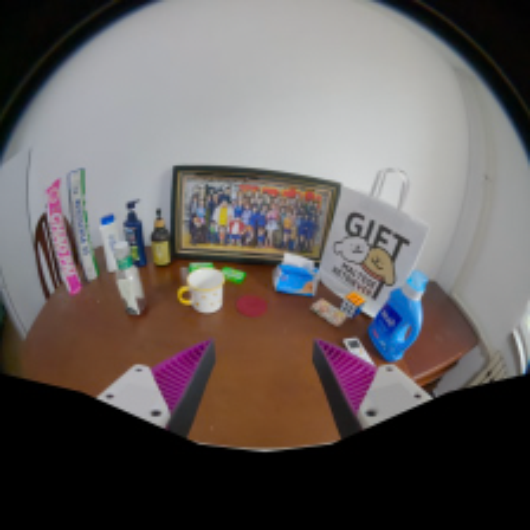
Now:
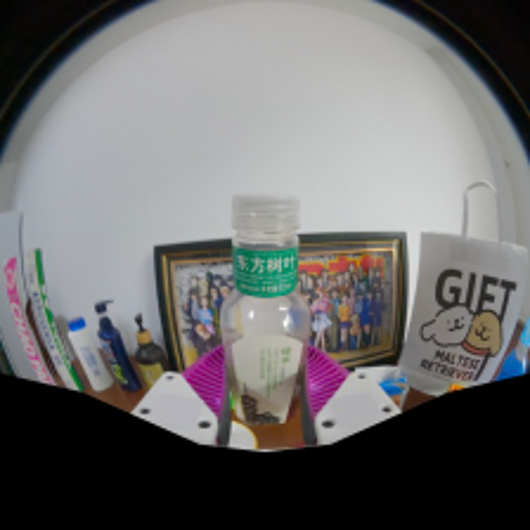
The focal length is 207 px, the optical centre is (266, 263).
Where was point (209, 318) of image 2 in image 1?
[203, 213]
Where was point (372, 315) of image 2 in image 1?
[307, 230]
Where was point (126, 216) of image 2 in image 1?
[150, 143]
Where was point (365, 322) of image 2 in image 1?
[301, 233]
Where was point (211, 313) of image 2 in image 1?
[205, 210]
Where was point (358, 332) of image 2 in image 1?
[296, 238]
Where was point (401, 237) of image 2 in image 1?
[337, 186]
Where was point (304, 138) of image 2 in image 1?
[287, 107]
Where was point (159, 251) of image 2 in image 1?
[176, 169]
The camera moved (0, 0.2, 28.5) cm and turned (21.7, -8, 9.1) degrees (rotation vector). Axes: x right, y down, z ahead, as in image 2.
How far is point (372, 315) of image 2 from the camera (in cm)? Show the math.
Same point in image 1: (307, 230)
Lens distortion: too large to triangulate
Depth: about 44.1 cm
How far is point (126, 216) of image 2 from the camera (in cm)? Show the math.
Same point in image 1: (150, 143)
Lens distortion: too large to triangulate
Depth: about 46.2 cm
